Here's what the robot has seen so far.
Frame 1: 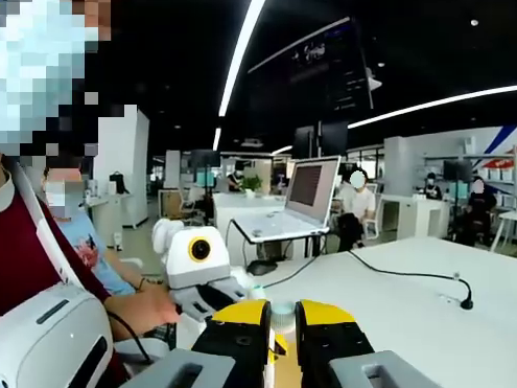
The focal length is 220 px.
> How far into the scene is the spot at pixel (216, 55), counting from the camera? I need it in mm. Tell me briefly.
2775 mm or so.
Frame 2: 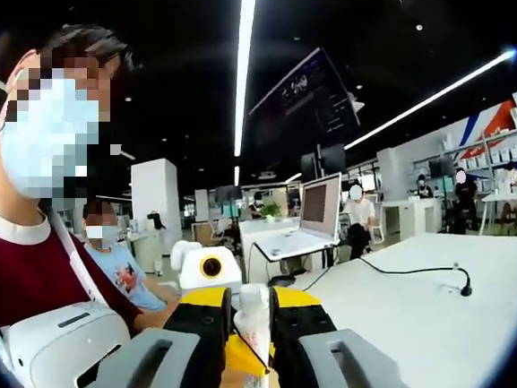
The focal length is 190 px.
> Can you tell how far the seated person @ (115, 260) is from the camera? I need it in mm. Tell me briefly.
Close to 639 mm.
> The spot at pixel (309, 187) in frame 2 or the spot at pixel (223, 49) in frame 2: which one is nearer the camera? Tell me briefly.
The spot at pixel (309, 187) in frame 2 is closer.
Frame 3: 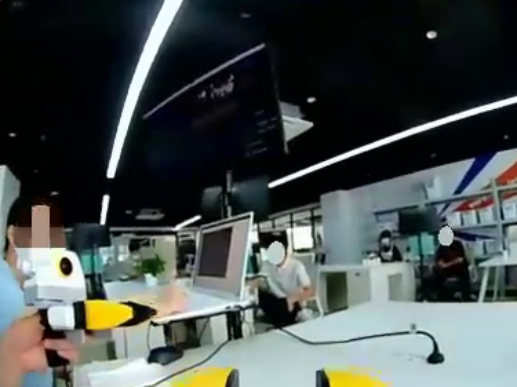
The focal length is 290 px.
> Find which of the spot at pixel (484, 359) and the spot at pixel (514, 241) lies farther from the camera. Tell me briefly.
The more distant is the spot at pixel (514, 241).
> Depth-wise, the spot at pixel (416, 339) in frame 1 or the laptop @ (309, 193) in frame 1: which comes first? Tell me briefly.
The spot at pixel (416, 339) in frame 1, it seems.
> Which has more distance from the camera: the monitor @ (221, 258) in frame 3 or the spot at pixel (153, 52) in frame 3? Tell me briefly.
The spot at pixel (153, 52) in frame 3 sits farther back.
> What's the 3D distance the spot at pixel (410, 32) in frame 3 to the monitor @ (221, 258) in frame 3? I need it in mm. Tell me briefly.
3029 mm
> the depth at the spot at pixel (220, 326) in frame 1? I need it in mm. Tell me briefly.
I'd estimate 79 mm.
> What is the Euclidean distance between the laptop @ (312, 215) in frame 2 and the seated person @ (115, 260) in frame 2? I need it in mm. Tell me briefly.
Straight line: 933 mm.
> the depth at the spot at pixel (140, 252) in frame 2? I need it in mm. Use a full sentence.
The camera is 2793 mm from the spot at pixel (140, 252) in frame 2.
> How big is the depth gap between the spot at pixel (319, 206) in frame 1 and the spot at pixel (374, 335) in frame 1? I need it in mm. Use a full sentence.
The spot at pixel (319, 206) in frame 1 is farther by 425 mm.
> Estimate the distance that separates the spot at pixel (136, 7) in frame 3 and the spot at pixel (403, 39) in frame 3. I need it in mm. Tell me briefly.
roughly 2630 mm
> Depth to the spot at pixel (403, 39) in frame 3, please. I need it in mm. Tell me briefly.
2573 mm, roughly.
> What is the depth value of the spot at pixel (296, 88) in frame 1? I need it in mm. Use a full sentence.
The camera is 772 mm from the spot at pixel (296, 88) in frame 1.
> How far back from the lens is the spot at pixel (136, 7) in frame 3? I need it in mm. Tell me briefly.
Looks like 2024 mm.
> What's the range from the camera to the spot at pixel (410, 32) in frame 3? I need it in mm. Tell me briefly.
Roughly 2455 mm.
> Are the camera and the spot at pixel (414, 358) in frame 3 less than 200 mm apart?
no
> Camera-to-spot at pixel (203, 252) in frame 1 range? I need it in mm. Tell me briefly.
Looks like 229 mm.
